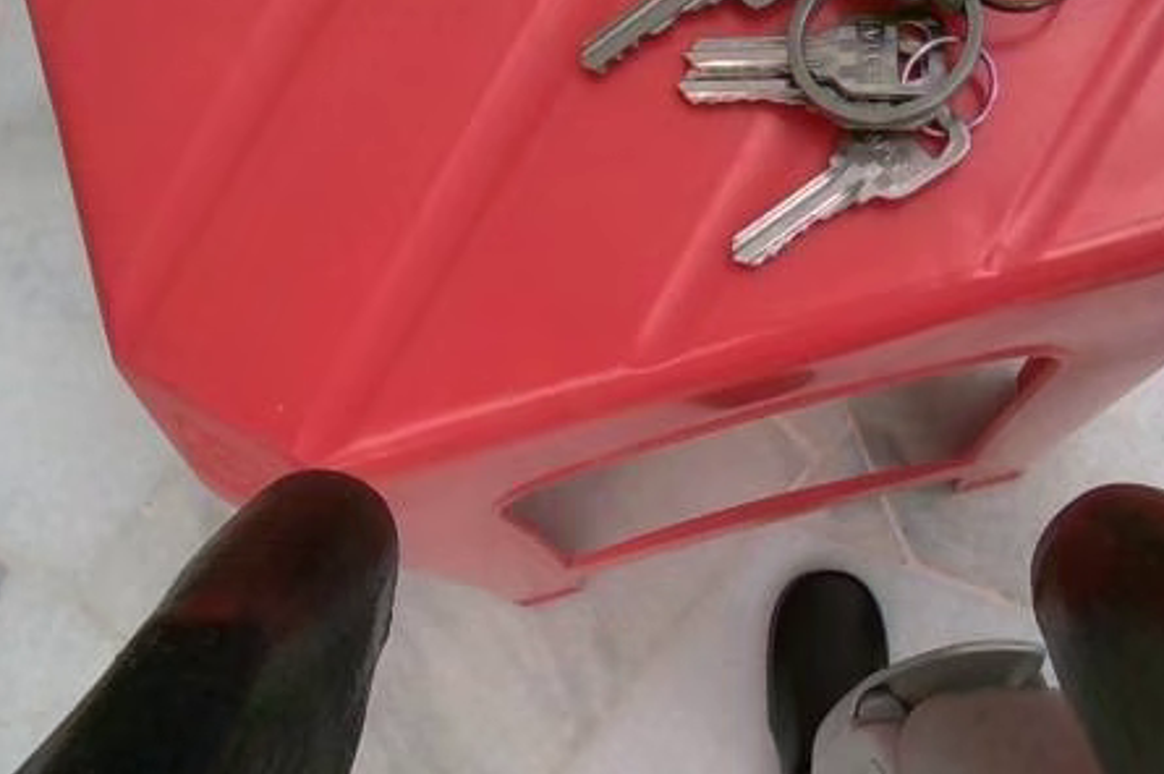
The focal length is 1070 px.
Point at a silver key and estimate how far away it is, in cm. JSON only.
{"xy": [874, 163], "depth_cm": 20.2}
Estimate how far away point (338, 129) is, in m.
0.216
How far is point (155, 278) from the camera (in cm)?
22.3
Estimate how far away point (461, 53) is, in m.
0.212
